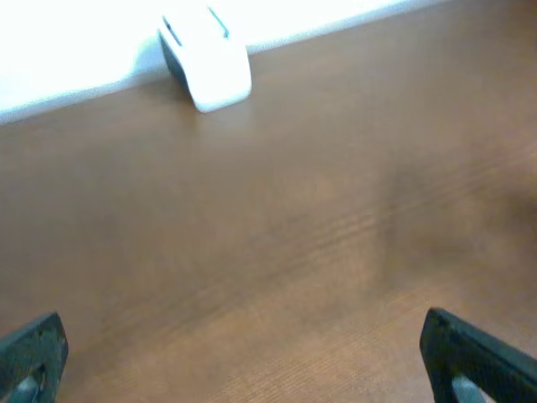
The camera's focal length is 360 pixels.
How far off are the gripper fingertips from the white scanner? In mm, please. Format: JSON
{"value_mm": 442}

